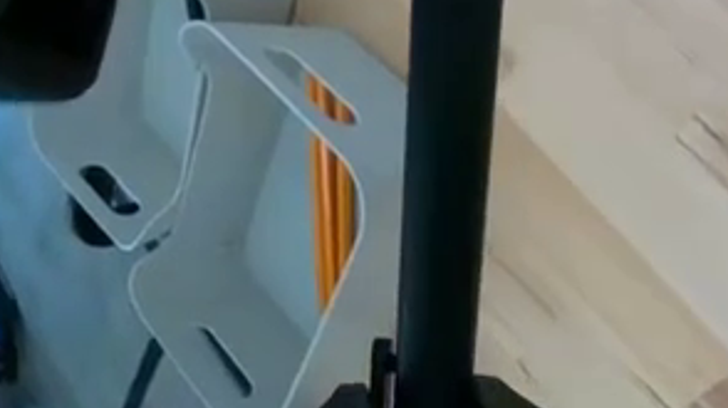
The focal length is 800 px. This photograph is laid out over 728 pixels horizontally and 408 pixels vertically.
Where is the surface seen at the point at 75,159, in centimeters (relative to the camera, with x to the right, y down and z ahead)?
(-18.7, -2.8, 51.7)

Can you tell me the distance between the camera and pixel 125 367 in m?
2.57

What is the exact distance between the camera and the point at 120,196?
0.51 m

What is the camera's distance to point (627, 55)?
0.31 metres

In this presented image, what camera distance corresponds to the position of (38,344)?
3.07m

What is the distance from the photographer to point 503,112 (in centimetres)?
35.3

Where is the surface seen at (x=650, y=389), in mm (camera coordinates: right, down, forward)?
(118, 77, 328)

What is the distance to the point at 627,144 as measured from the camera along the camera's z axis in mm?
315

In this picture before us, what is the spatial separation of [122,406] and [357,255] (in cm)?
257.3

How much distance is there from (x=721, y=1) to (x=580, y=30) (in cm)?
5.4

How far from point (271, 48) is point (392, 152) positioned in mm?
75

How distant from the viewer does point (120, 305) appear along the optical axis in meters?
2.49

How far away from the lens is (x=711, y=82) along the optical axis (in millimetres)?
289

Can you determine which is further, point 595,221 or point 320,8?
point 320,8

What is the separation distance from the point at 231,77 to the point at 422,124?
329 mm

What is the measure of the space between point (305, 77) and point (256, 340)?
0.585ft

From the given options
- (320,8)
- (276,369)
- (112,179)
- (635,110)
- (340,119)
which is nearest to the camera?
(635,110)

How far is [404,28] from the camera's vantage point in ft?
1.26

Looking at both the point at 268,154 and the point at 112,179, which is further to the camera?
the point at 112,179

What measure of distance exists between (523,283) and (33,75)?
273 mm

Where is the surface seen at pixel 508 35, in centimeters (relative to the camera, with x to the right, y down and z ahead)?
(6.0, -7.0, 34.4)

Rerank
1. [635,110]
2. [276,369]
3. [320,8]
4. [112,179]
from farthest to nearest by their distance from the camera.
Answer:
1. [112,179]
2. [276,369]
3. [320,8]
4. [635,110]
